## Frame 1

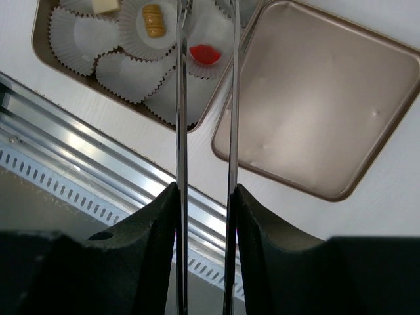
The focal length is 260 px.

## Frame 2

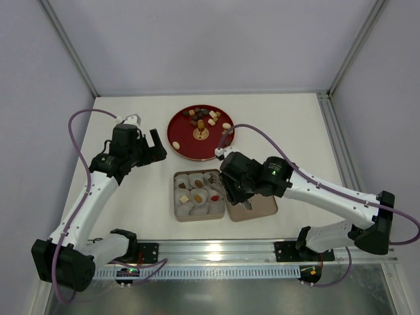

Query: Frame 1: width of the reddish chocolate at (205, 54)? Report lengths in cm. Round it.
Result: 2cm
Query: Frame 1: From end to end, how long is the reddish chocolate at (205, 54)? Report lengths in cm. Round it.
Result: 3cm
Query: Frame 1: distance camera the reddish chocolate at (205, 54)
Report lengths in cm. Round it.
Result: 27cm
